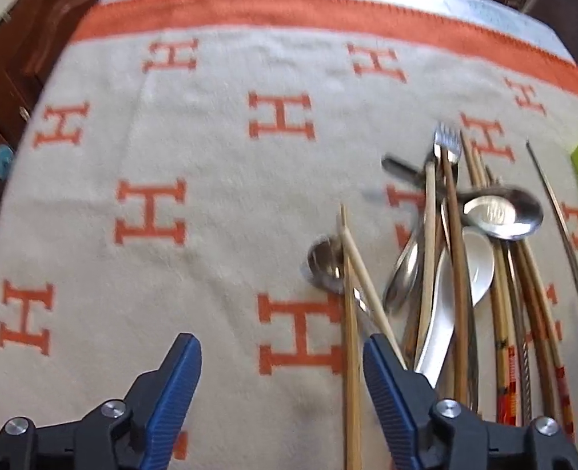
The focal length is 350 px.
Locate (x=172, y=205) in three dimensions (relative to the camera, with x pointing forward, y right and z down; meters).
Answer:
(0.203, -0.070, -0.018)

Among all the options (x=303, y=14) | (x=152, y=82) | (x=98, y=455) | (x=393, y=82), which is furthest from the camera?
(x=303, y=14)

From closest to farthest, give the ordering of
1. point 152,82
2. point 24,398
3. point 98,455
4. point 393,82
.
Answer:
1. point 98,455
2. point 24,398
3. point 152,82
4. point 393,82

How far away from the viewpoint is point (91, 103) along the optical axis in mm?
229

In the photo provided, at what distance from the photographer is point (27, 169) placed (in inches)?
8.02

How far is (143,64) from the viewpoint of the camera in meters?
0.248

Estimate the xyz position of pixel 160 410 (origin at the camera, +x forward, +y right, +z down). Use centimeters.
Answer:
(7.6, -3.2, 4.4)

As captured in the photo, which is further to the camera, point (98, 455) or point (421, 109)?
point (421, 109)

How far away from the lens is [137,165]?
0.211 m

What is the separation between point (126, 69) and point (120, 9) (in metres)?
0.113

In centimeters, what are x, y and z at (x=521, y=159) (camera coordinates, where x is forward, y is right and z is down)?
(24.9, 19.9, -6.6)

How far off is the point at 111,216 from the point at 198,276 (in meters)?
0.069

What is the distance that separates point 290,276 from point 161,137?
5.02 inches

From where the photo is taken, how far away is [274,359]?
0.577ft

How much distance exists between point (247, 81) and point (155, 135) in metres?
0.081

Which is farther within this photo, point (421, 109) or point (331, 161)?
point (421, 109)

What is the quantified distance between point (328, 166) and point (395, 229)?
2.31 inches

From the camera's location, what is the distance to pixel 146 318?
0.581 ft

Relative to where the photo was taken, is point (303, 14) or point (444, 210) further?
point (303, 14)

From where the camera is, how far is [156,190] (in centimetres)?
20.6

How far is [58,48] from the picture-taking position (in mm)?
344

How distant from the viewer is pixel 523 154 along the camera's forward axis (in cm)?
25.1

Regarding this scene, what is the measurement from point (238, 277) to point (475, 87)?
273 millimetres
